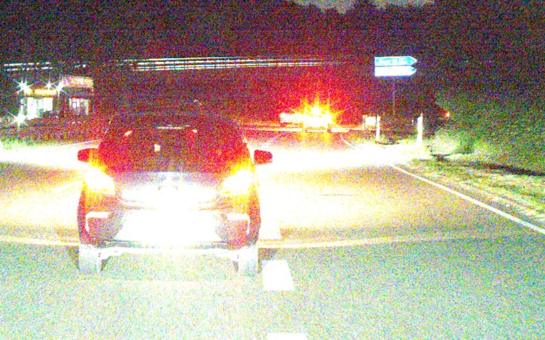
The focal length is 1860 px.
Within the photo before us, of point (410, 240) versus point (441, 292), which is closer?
point (441, 292)

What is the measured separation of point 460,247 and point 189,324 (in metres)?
7.68

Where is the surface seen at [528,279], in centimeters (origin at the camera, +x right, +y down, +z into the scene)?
(230, 98, 1681)

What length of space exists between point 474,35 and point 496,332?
49567 mm

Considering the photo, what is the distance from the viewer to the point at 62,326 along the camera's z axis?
1308 cm

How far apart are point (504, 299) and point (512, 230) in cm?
827

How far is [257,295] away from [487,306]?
1907mm

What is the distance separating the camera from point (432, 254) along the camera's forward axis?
773 inches

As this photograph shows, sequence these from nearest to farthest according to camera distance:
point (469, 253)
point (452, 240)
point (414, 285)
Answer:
point (414, 285), point (469, 253), point (452, 240)

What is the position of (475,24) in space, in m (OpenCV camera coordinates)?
(6.66, -4.76, 61.27)

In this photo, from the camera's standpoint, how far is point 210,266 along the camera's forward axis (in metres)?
15.7

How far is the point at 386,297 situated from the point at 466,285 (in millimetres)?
1251

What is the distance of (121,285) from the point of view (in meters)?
16.0

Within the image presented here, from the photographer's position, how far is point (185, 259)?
50.1 feet

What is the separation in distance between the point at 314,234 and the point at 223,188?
7.20m

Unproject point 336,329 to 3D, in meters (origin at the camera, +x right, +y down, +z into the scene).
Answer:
(0.45, 1.10, 13.01)

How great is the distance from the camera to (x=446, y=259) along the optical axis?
61.8 ft

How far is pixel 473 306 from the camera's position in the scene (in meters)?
14.7

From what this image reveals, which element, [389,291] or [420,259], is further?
[420,259]

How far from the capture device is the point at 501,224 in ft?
80.9

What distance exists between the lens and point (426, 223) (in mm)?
24963

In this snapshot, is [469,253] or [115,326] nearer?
[115,326]

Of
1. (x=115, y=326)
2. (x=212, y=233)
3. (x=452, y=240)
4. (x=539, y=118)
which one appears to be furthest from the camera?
(x=539, y=118)
